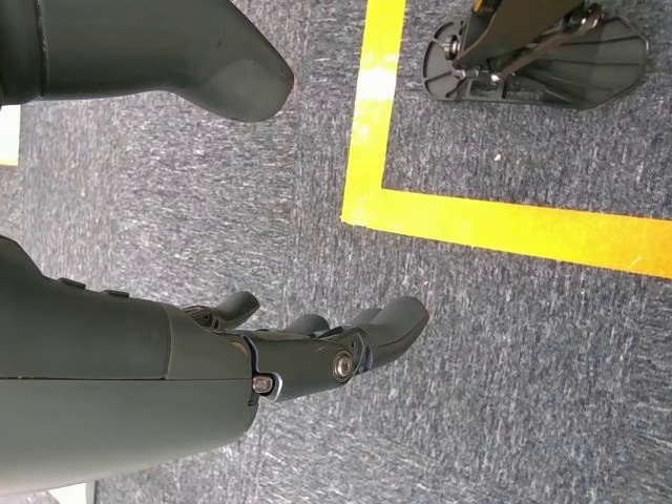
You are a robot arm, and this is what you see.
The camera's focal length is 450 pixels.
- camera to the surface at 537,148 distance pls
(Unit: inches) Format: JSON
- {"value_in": 20.3}
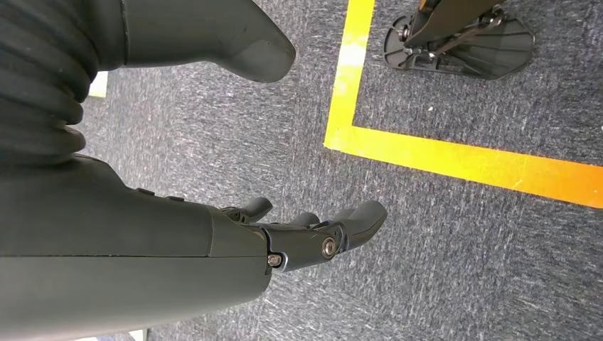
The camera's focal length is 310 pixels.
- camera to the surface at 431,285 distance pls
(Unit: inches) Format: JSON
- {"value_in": 21.1}
